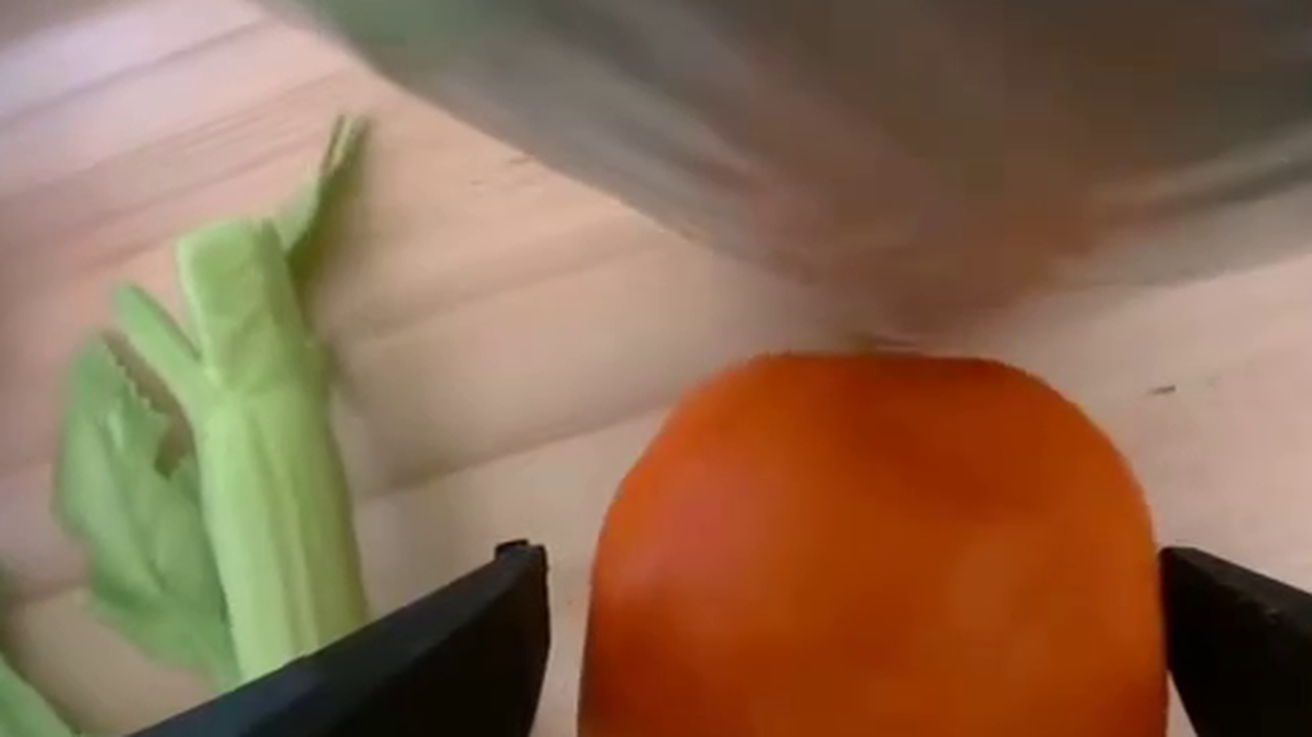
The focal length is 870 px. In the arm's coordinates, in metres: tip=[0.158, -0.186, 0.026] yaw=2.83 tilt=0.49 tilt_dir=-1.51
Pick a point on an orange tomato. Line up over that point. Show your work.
Orange tomato: pixel (869, 623)
Where the gripper would land: (864, 577)
Gap right in the image ≈ 0.003 m
Gap up in the image ≈ -0.002 m
Image right, in the arm's axes = (cos(yaw), sin(yaw)) = (cos(2.83), sin(2.83)) = (-0.952, 0.307)
Image up, in the arm's axes = (-sin(yaw), cos(yaw)) = (-0.307, -0.952)
Move = gap right · image right + gap up · image up = 0.003 · (-0.952, 0.307) + (-0.002) · (-0.307, -0.952) = (-0.002, 0.003) m
New position = tip + move = (0.158, -0.186) + (-0.002, 0.003) = (0.156, -0.183) m
Distance to move = √((-0.002)² + 0.003²) = 0.004 m
Lined up already (within 0.02 m)? 0.004 < 0.02, so yes
